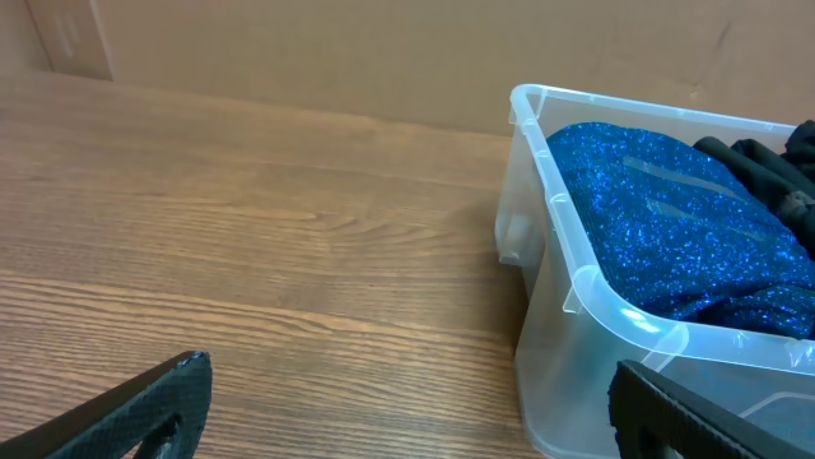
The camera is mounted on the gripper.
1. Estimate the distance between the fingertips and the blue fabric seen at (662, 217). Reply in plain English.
It's 7.6 in.
